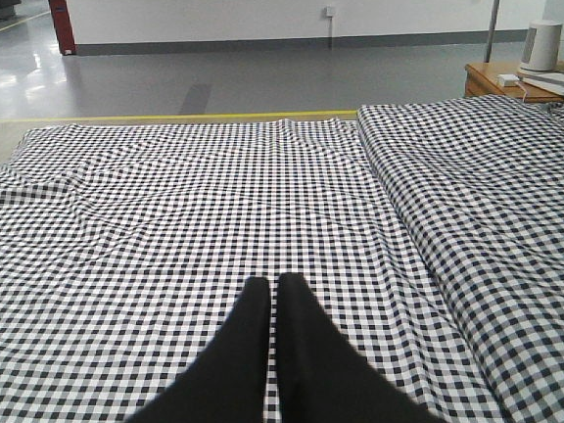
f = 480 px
Q1. Depth to the bed sheet near (217, 198), please. Reply in plain English.
A1. The camera is 110.2 centimeters from the bed sheet near (217, 198).

Q2. Estimate how far from the lens the spot at (168, 172) is. Reply in plain English.
A2. Roughly 122.4 centimeters.

Q3. In this picture, how far from the camera is the spot at (3, 206)? Reply in plain English.
A3. It's 108.8 centimeters away.

Q4. If you stretched a string from the spot at (522, 309) straight to the bed sheet near (217, 198), how long would it be? Reply in plain English.
A4. Roughly 66.2 centimeters.

